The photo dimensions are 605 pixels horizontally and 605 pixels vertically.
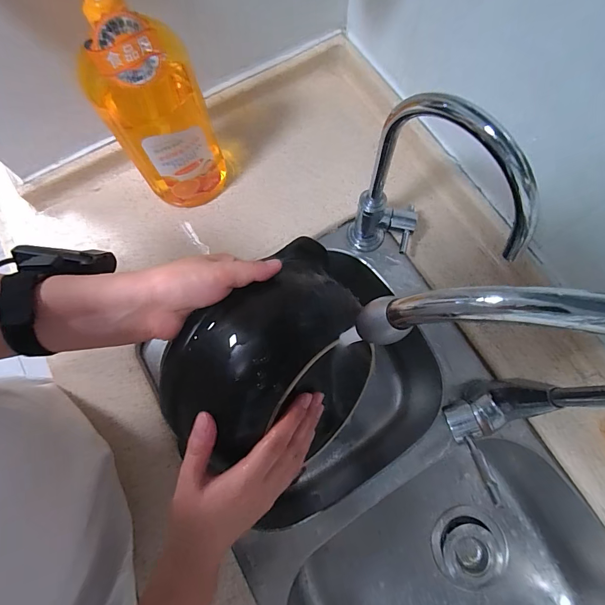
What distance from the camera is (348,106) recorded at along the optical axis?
0.575m

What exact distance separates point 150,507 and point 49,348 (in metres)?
0.237

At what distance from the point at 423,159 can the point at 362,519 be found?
561mm

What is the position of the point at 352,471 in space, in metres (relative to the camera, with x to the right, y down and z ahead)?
(0.074, 0.251, 0.543)

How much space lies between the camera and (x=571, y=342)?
0.461 metres

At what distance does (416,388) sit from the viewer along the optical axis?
1.816 ft

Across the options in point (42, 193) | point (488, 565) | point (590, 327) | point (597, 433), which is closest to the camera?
point (590, 327)

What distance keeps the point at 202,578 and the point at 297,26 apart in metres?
0.659

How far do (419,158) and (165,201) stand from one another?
14.61 inches

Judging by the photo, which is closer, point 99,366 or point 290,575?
point 290,575

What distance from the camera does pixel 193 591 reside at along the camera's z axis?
26.8 cm

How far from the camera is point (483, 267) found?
48.8cm

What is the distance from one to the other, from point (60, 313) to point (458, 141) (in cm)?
48.9

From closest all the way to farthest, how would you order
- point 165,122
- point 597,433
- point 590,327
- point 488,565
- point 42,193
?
point 590,327, point 165,122, point 597,433, point 42,193, point 488,565

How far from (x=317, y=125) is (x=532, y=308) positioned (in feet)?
1.679

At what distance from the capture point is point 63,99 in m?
0.453

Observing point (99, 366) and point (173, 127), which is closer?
point (173, 127)

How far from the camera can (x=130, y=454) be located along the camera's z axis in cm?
43.8

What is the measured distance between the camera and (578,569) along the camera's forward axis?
1.687 feet

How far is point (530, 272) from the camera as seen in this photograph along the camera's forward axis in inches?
17.84

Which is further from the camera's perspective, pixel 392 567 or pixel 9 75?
pixel 392 567

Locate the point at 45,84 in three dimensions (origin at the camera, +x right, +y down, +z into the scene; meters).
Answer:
(-0.304, -0.258, 0.433)

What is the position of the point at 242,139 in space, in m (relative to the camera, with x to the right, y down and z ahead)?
(-0.092, -0.249, 0.559)
